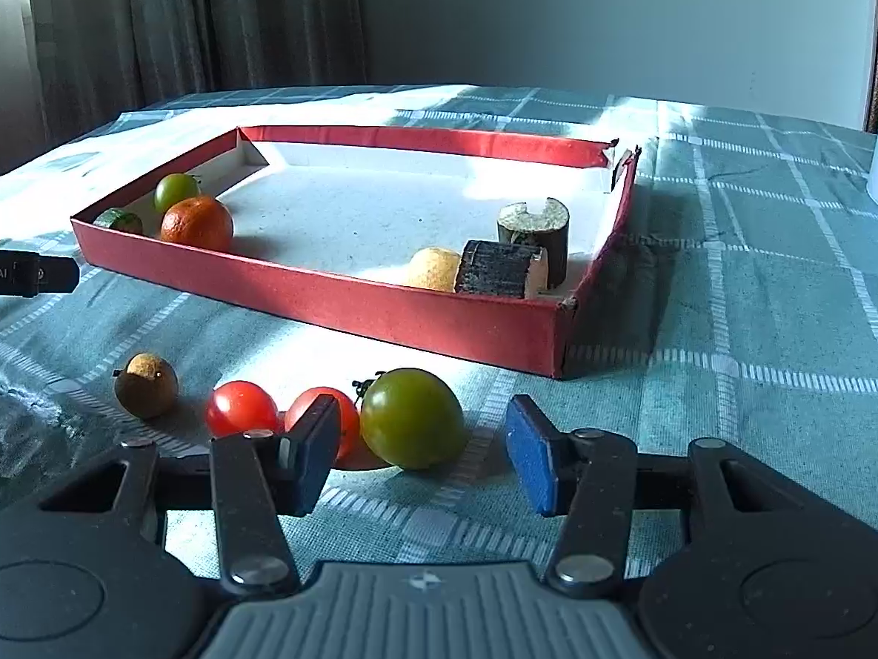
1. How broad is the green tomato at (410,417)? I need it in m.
About 0.033 m, judging by the image.
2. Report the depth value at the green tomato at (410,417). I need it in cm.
It's roughly 16.4 cm from the lens.
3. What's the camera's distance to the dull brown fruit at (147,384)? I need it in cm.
Approximately 19.6 cm.
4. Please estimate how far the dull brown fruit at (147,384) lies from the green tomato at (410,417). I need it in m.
The distance is about 0.109 m.
